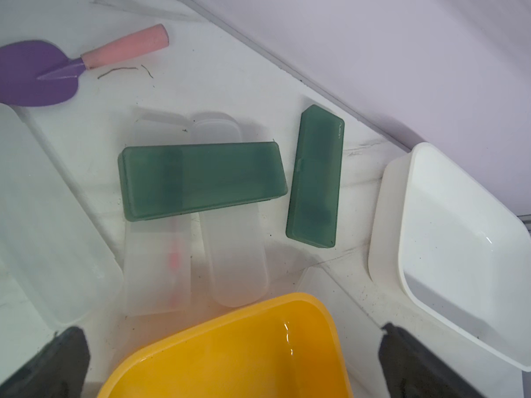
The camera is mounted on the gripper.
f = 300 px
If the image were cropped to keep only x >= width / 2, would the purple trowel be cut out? Yes
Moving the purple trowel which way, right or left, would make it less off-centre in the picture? Right
